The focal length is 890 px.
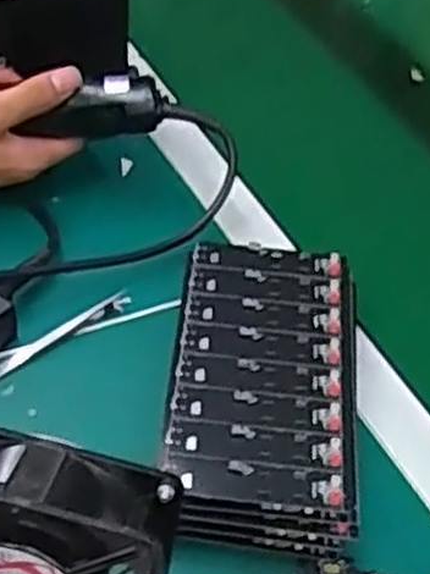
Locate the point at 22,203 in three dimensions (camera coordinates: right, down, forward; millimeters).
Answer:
(-146, -62, 680)

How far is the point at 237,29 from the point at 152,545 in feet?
4.64

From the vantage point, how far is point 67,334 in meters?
0.57

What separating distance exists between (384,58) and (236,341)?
1.25 m

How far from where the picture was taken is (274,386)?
1.642 ft

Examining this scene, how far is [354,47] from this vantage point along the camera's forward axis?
1.65 m

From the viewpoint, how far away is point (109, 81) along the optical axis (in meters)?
0.62

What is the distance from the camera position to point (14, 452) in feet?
1.19

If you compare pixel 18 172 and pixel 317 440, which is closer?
pixel 317 440

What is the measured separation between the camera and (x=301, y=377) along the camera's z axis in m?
0.51

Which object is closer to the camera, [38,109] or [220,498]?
[220,498]

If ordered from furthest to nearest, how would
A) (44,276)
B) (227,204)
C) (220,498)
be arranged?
(227,204) → (44,276) → (220,498)

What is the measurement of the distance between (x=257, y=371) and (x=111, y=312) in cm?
12.3

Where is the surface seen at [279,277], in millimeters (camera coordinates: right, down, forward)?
(40, -4, 568)

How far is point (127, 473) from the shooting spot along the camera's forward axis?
370 millimetres

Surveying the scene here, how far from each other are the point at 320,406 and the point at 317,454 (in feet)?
0.12

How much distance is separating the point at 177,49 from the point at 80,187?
1117 millimetres

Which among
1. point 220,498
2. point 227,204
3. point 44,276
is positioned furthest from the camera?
point 227,204

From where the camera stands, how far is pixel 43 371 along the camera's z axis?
55.3 centimetres

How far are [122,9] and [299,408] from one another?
33.4cm

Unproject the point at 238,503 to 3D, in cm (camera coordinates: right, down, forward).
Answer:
(1.2, 10.9, 44.0)

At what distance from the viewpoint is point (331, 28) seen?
1.61 metres
